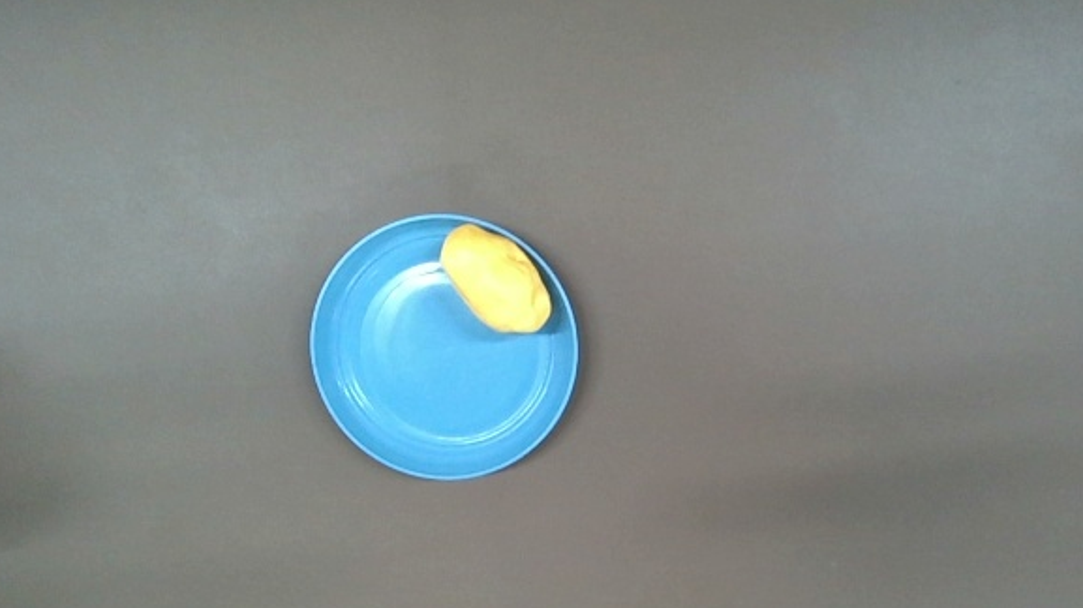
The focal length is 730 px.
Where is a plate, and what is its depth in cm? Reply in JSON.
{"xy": [440, 395], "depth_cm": 55.9}
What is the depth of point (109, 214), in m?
0.540
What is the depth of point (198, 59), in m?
0.523
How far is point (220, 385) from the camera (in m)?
0.563
